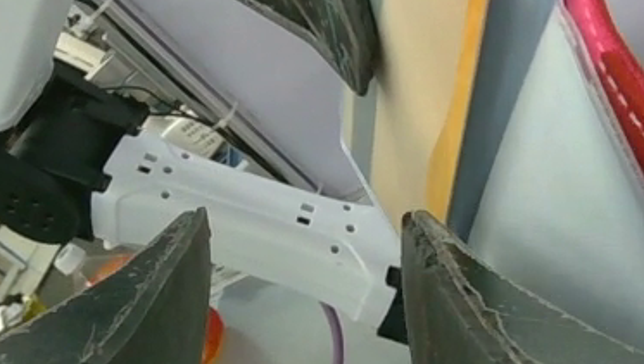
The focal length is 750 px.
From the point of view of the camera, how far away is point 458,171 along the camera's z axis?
144mm

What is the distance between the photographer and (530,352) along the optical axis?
0.262 ft

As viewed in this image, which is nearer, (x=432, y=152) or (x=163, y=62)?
(x=432, y=152)

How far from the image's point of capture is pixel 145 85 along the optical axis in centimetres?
79.1

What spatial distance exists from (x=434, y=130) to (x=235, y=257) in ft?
1.116

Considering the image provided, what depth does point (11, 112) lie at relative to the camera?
42.1cm

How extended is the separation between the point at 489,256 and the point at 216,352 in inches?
29.17

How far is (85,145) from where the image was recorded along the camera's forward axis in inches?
18.14

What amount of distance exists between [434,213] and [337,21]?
4.8cm

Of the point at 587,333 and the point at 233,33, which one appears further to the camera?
the point at 233,33

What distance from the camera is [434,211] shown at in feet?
0.526

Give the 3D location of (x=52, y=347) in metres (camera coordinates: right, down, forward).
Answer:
(-0.029, 0.018, 0.081)

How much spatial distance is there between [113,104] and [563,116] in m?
0.410

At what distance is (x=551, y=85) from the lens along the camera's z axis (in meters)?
0.115

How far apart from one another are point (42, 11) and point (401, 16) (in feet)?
0.905

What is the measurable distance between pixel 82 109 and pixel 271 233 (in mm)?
144

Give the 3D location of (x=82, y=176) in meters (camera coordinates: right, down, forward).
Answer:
(-0.146, -0.004, 0.451)

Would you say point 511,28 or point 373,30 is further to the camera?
point 373,30

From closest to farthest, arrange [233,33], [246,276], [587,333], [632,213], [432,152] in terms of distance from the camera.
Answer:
1. [587,333]
2. [632,213]
3. [432,152]
4. [233,33]
5. [246,276]

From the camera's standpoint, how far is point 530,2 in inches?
4.38

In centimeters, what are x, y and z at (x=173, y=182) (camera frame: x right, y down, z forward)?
(-9.2, -0.1, 46.4)

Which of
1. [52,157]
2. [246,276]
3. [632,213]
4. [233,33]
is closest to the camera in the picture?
[632,213]

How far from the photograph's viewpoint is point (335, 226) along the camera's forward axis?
0.469m
